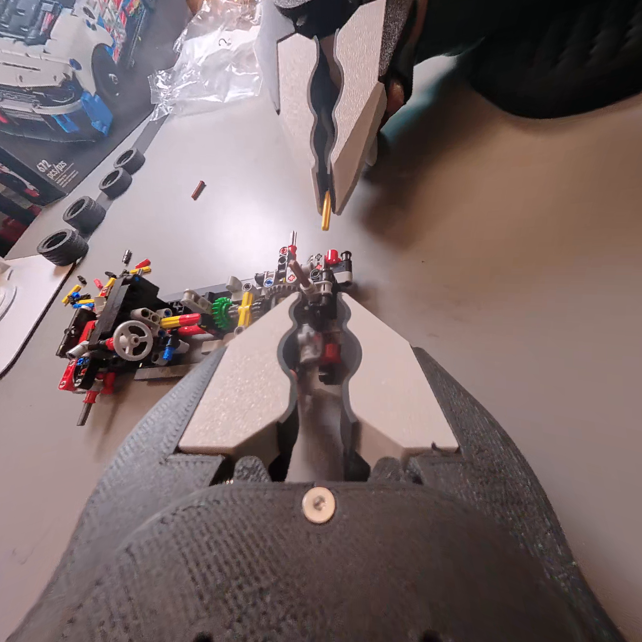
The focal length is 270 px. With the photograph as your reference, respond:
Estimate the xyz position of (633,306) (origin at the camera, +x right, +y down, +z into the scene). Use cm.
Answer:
(14.9, -0.7, 12.8)

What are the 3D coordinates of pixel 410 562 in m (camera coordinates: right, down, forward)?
(0.014, 0.039, 0.043)

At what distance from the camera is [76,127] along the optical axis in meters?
0.415

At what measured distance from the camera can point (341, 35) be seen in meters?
0.142

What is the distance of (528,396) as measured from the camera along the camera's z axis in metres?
0.127

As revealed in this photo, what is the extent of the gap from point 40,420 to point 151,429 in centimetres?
25.6

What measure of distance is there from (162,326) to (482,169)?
249mm

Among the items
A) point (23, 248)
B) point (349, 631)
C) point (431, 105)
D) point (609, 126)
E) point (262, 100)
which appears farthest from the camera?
point (23, 248)

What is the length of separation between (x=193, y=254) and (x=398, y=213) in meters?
0.190

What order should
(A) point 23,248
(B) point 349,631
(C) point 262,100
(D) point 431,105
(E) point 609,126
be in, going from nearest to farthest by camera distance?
(B) point 349,631, (E) point 609,126, (D) point 431,105, (C) point 262,100, (A) point 23,248

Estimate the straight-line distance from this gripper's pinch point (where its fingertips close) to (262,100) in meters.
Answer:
0.353

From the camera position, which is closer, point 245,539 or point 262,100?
point 245,539

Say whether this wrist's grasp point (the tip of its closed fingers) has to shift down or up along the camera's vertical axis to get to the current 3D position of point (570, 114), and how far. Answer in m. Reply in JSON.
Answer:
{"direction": "up", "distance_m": 0.128}

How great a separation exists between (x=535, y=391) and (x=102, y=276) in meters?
0.388

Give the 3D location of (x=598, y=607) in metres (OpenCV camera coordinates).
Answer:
(0.044, 0.045, 0.042)

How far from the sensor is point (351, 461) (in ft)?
0.451

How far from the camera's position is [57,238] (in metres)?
0.326

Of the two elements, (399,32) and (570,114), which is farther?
(570,114)

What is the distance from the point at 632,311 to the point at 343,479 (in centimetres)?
16.1

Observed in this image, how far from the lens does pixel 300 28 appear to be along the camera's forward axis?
0.507 feet

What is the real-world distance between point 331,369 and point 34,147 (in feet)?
1.836

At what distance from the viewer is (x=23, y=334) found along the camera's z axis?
0.288 metres

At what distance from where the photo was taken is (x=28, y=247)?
0.394 meters

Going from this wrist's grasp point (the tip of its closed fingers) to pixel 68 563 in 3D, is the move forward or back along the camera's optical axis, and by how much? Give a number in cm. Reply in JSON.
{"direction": "back", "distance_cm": 10.7}

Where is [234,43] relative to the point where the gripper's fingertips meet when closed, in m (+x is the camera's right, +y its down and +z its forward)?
(-0.131, -0.405, 0.255)

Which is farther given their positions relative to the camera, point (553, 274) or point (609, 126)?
point (609, 126)

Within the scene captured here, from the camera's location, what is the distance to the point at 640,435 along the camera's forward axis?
4.28 inches
